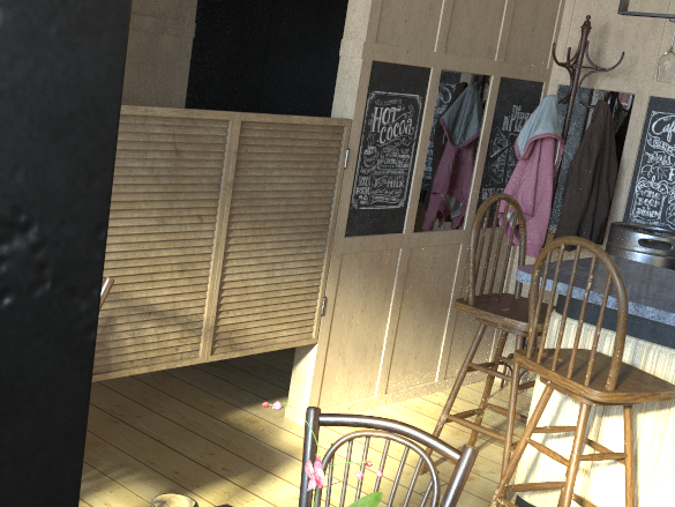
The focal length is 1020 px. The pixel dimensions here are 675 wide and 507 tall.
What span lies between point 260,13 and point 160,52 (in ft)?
4.08

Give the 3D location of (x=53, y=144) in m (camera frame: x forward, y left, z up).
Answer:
(0.26, 0.07, 0.03)

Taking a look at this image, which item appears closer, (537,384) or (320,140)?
(537,384)

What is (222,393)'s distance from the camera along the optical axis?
488 centimetres

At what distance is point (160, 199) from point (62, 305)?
342 cm

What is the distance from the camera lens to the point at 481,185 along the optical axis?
5.30 m

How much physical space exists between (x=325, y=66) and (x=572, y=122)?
1.35 m

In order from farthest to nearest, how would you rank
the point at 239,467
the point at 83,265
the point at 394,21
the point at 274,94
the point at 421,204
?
the point at 274,94, the point at 421,204, the point at 394,21, the point at 239,467, the point at 83,265

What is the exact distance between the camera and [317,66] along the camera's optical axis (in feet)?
19.0

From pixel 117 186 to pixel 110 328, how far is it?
1.71 feet

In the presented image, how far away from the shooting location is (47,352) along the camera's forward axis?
27cm

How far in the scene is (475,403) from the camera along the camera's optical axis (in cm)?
538

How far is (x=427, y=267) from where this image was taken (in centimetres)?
510

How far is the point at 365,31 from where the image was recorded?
4307mm

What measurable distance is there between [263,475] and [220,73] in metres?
2.63

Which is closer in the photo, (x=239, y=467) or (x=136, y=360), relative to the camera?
(x=136, y=360)

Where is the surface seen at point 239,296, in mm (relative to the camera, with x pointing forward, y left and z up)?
(4094, 396, -172)

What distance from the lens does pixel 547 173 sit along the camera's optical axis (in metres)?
5.15

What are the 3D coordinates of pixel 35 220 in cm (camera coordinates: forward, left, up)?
(26, 8, 1)

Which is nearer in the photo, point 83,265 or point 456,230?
point 83,265

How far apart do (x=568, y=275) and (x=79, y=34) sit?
12.1ft

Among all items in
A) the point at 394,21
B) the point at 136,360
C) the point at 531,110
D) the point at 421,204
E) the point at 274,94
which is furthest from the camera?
the point at 274,94

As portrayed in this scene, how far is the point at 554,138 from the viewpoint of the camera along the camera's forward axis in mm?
5143
